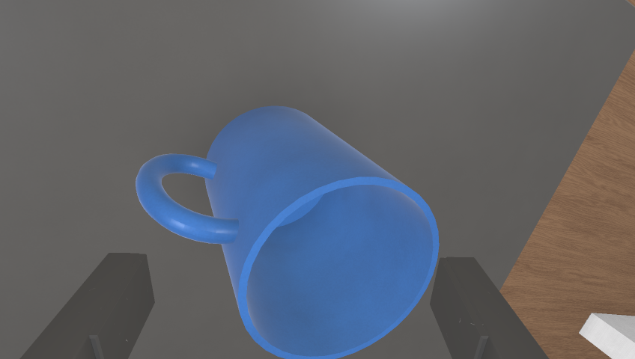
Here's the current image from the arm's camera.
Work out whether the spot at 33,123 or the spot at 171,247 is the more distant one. The spot at 171,247
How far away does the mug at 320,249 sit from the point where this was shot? Approx. 23.1 cm
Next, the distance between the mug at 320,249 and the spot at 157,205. Approx. 11.4 cm
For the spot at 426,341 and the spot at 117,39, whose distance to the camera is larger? The spot at 426,341
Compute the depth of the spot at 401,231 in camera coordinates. Approx. 18.4 cm
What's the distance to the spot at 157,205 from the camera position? Approx. 14.0 cm
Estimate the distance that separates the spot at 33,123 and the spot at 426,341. Approx. 36.1 cm
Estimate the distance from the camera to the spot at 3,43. Approx. 17.7 cm
